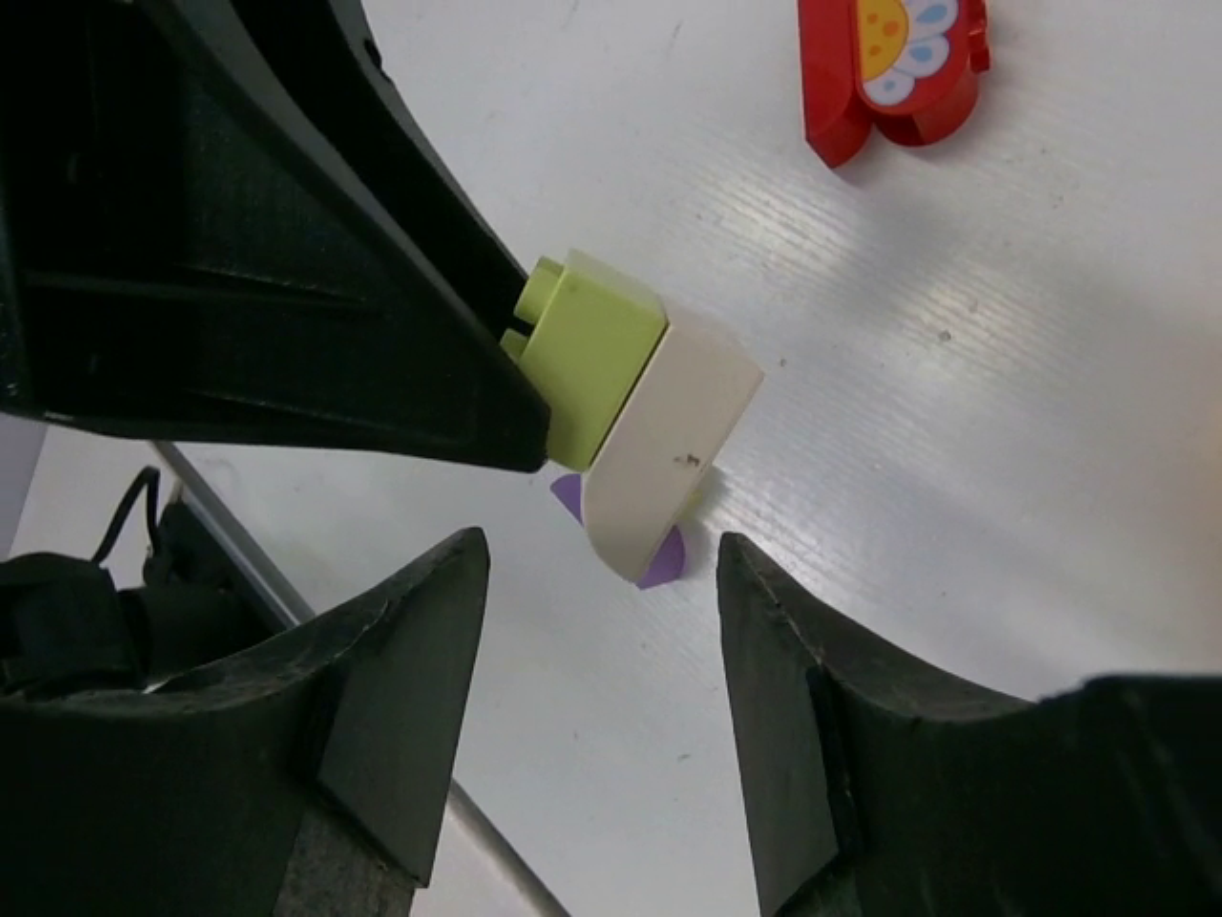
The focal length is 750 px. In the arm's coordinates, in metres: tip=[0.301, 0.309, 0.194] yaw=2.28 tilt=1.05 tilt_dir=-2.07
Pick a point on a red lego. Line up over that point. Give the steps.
Red lego: at (888, 65)
Where the gripper would land: (850, 527)
Gap right in the image ≈ 0.028 m
Gap up in the image ≈ 0.162 m
Image right, in the arm's axes = (cos(yaw), sin(yaw)) = (cos(2.28), sin(2.28)) = (-0.651, 0.759)
Image up, in the arm's axes = (-sin(yaw), cos(yaw)) = (-0.759, -0.651)
Move = gap right × image right + gap up × image up = 0.028 × (-0.651, 0.759) + 0.162 × (-0.759, -0.651) = (-0.141, -0.084) m
Goal = tip + move = (0.301, 0.309) + (-0.141, -0.084) = (0.160, 0.225) m
Length of the move = √((-0.141)² + (-0.084)²) = 0.164 m
Lined up to begin with (within 0.02 m)? 0.164 ≥ 0.02, so no
